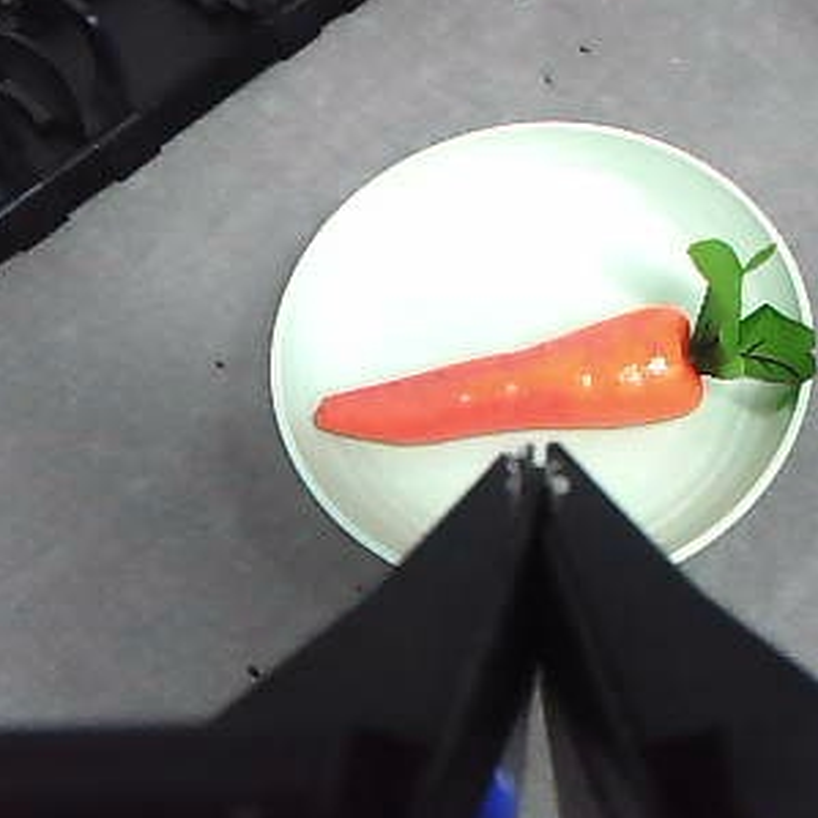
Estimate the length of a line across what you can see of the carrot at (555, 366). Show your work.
Real size ≈ 16.8 cm
Opposite edges: (326, 429), (772, 307)
Size in pixels = √((772 − 326)² + (429 − 307)²) = 462 px
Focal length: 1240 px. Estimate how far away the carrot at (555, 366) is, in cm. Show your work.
Distance = focal length × real size ÷ size in pixels = 1240 × 16.8 ÷ 462 = 45.1 cm
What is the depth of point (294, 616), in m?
0.434
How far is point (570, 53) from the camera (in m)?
0.572
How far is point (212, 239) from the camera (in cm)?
52.9
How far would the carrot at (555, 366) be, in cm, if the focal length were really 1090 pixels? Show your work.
Distance = focal length × real size ÷ size in pixels = 1090 × 16.8 ÷ 462 = 39.6 cm
